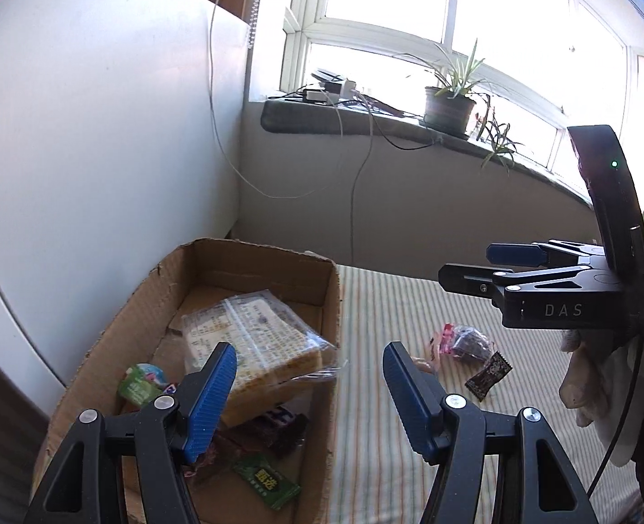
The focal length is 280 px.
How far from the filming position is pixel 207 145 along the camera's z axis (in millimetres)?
441

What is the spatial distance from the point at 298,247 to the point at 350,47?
3.407 ft

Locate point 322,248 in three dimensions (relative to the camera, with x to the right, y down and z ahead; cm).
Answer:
(0.1, -3.6, 75.1)

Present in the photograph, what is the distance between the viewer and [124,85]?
0.629 feet

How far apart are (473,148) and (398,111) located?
1.308 ft

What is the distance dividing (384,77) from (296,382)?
1409mm

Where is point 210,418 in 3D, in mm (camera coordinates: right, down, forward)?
(-36, 51, 76)

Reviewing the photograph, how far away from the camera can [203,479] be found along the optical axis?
0.436 feet

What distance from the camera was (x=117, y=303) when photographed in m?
0.259

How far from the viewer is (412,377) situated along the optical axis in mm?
86

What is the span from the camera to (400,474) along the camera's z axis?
162mm

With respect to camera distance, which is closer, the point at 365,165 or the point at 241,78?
the point at 241,78

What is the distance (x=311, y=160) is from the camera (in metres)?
0.632

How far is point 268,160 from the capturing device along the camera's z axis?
25.16 inches

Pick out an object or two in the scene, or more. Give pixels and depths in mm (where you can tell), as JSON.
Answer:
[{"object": "black wrapped candy", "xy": [490, 374], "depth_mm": 234}, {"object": "green cup", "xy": [141, 381], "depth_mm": 167}, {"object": "green packet", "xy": [270, 481], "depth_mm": 141}, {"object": "cardboard box", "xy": [331, 299]}]

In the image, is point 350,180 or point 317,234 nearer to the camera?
point 350,180

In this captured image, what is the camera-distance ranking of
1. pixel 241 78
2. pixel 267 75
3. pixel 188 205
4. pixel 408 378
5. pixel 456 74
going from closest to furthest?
pixel 408 378, pixel 188 205, pixel 241 78, pixel 456 74, pixel 267 75

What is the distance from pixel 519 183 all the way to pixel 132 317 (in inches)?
34.09
